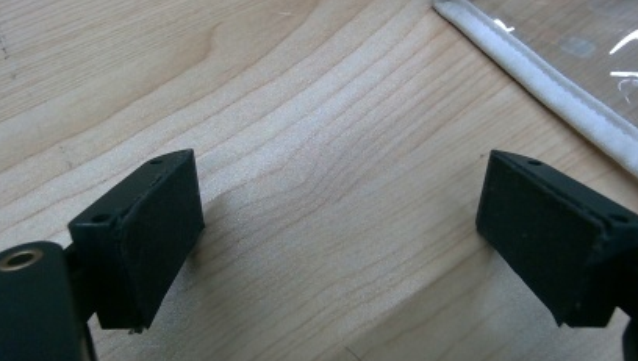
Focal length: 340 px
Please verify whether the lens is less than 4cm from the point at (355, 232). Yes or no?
No
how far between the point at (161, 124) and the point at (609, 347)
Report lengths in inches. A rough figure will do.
6in
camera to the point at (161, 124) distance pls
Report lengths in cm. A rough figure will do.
11cm
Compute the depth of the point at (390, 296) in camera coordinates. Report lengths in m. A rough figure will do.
0.09m
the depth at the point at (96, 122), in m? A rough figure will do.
0.11m
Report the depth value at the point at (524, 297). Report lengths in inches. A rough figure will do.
4in
